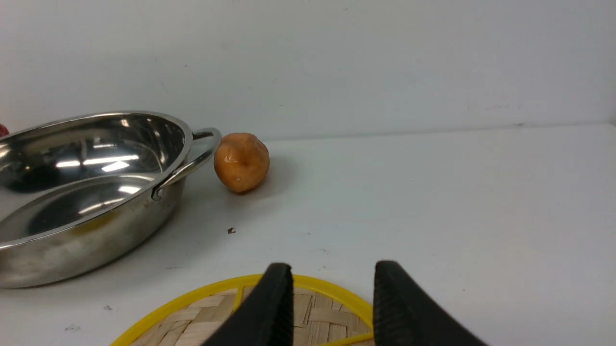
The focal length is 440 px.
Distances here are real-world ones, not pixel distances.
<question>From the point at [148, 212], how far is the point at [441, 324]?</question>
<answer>0.364 meters</answer>
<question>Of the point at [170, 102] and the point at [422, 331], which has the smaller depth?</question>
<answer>the point at [422, 331]</answer>
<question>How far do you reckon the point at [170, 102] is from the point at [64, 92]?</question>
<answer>0.151 meters</answer>
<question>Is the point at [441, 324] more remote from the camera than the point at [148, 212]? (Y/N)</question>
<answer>N</answer>
